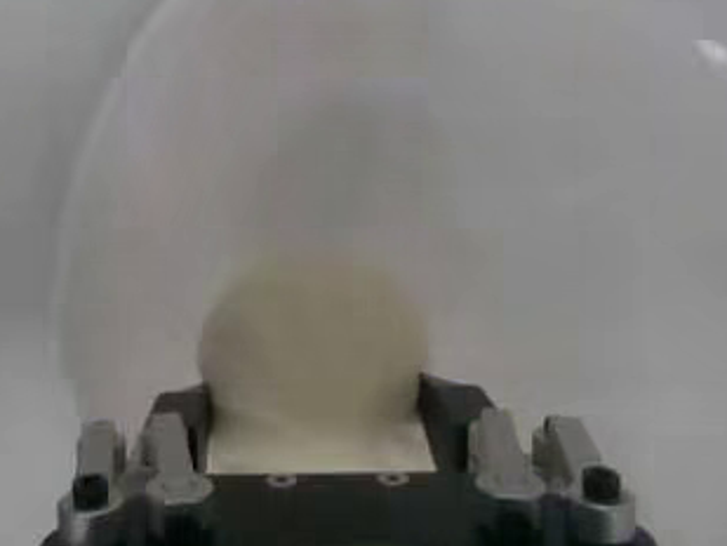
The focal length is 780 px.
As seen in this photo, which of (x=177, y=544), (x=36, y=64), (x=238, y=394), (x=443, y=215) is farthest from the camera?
(x=443, y=215)

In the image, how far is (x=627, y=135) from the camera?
0.963ft

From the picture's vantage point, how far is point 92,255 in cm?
24.7

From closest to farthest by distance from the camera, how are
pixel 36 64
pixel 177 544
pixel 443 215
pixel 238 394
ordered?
pixel 177 544
pixel 238 394
pixel 36 64
pixel 443 215

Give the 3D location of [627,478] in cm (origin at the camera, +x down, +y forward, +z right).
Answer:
(7.7, 31.0, 9.8)

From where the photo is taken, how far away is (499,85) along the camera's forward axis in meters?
0.280

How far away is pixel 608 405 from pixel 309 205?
0.449 feet

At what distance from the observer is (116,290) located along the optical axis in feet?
0.827

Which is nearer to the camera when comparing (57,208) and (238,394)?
(238,394)

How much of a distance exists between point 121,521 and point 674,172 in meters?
0.237

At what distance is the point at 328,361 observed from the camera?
230mm

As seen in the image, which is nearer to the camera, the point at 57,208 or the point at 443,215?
the point at 57,208

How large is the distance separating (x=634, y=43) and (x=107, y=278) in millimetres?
205

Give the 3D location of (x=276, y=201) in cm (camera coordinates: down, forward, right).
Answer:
(-2.5, 26.7, -3.1)

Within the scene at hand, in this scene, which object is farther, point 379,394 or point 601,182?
point 601,182

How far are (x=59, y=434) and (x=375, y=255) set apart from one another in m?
0.127

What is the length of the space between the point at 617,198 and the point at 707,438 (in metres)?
0.100

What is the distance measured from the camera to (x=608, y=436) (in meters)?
0.307

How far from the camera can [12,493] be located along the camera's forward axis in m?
0.264

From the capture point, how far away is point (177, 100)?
0.815ft

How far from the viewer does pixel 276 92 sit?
0.854 ft

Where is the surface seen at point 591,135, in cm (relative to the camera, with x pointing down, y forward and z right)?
(-5.1, 29.1, 8.3)

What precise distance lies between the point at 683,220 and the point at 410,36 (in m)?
0.125
